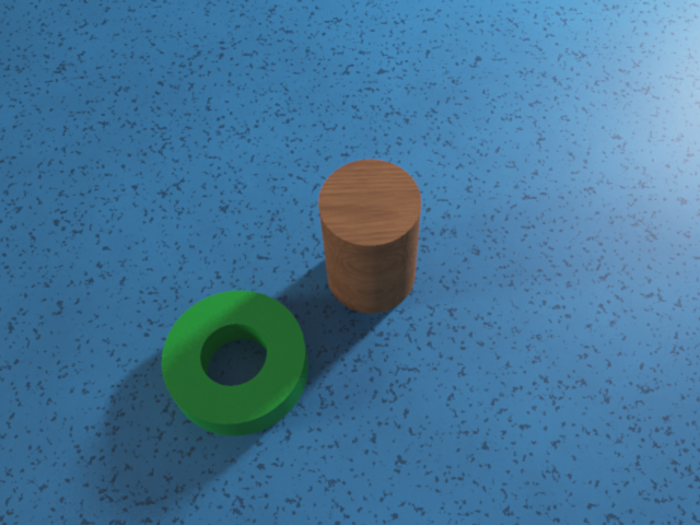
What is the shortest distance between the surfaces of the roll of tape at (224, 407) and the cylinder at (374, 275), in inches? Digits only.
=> 1.1
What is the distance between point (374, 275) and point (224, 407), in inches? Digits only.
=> 3.7
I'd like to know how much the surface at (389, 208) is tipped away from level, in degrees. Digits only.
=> 0
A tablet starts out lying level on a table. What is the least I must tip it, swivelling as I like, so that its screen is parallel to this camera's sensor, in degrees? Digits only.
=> 29
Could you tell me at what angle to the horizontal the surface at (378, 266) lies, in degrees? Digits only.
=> 90
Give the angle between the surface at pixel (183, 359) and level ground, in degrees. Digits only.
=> 0
